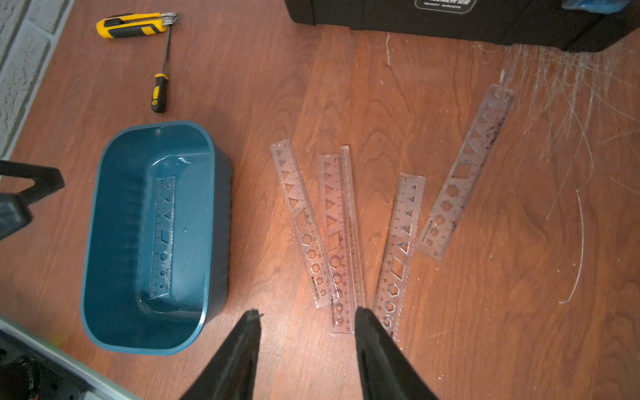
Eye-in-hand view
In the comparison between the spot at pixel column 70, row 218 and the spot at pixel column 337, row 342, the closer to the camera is the spot at pixel column 337, row 342.
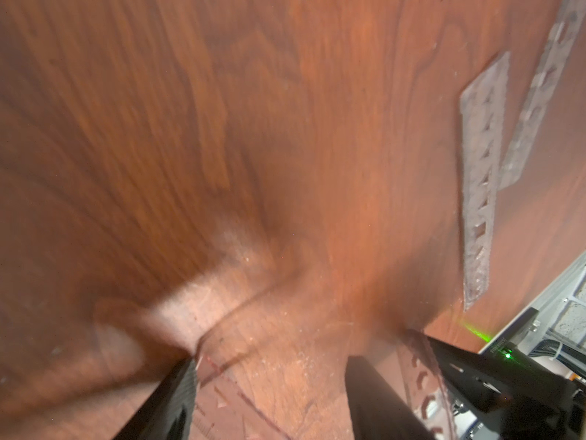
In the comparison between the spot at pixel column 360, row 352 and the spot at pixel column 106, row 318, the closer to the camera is the spot at pixel column 106, row 318.
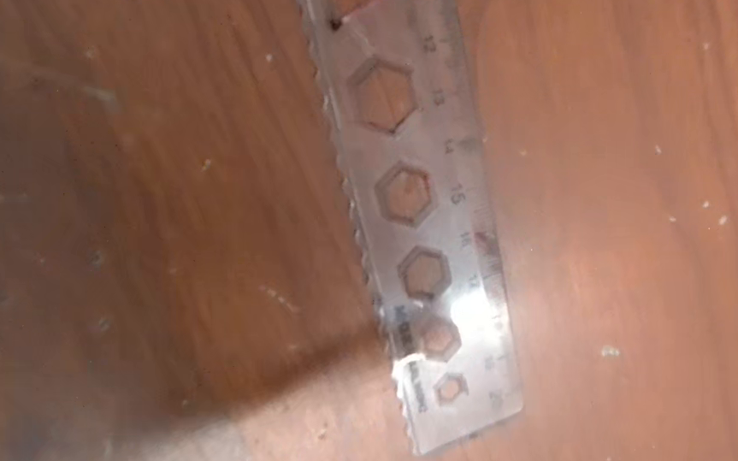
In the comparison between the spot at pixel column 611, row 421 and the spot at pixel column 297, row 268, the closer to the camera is the spot at pixel column 297, row 268.
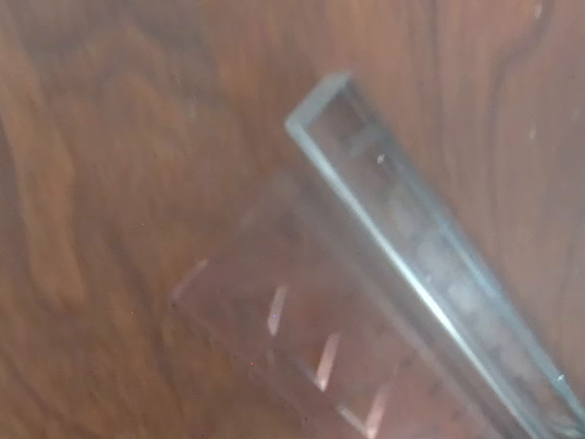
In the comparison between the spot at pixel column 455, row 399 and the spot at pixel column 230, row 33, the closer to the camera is the spot at pixel column 230, row 33.
